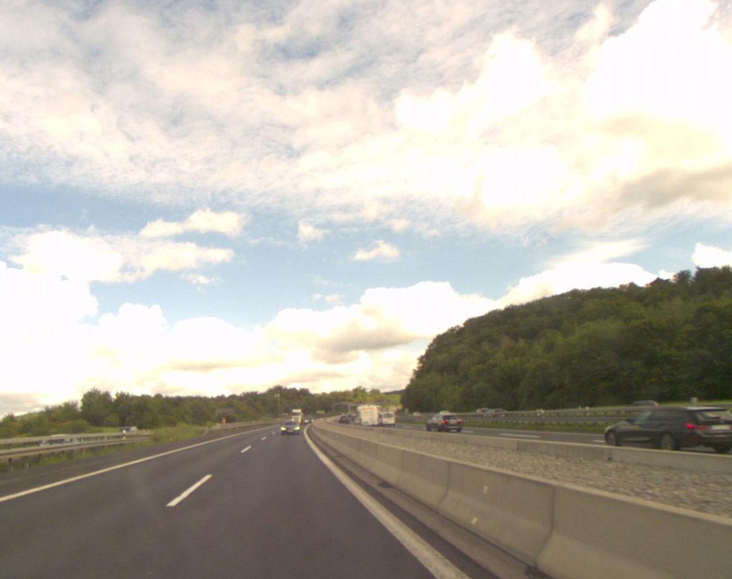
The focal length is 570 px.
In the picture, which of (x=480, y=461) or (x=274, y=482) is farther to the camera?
(x=274, y=482)

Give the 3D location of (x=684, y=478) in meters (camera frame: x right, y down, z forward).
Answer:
(3.95, 2.42, 7.60)

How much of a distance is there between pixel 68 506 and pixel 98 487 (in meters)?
3.20

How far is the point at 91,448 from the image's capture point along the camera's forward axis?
2820cm

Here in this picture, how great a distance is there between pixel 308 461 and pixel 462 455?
9002 millimetres

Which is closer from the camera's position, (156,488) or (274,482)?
(156,488)

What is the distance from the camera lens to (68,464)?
2078 cm

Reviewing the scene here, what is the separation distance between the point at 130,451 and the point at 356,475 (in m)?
19.3

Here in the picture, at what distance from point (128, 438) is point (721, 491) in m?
34.9

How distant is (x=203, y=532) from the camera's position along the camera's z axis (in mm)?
7726

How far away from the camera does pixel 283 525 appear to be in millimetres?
8207

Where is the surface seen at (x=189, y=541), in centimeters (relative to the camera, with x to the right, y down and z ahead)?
(-247, 343, 717)

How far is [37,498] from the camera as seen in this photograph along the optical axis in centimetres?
1126

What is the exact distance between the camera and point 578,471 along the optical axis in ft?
30.3

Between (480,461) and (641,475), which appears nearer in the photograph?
(641,475)

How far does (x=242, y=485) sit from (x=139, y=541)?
6710 millimetres

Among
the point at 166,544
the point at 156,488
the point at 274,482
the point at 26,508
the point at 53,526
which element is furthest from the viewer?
the point at 274,482

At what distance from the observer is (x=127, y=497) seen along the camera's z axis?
448 inches

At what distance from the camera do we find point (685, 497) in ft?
21.6

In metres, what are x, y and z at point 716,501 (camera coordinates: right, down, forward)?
(3.54, 2.21, 6.19)

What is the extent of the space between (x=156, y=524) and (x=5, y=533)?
2.32m

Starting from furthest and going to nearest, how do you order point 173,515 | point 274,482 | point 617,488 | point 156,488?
point 274,482
point 156,488
point 173,515
point 617,488

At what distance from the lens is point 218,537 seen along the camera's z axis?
7.48 metres
